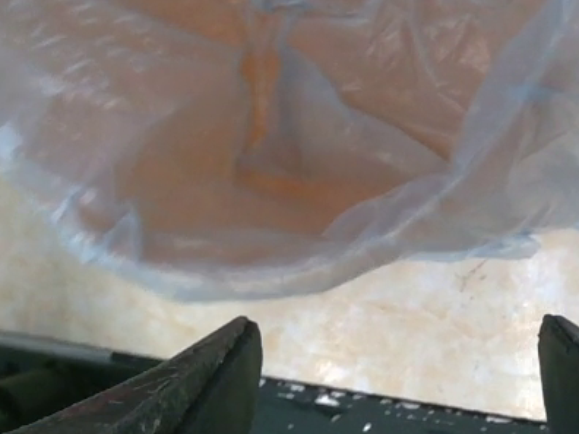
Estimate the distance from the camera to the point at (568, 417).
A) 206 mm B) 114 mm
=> B
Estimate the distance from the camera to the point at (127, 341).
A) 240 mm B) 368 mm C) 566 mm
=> C
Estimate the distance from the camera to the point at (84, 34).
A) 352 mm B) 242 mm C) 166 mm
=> B
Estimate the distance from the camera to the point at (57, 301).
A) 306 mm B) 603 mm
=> B
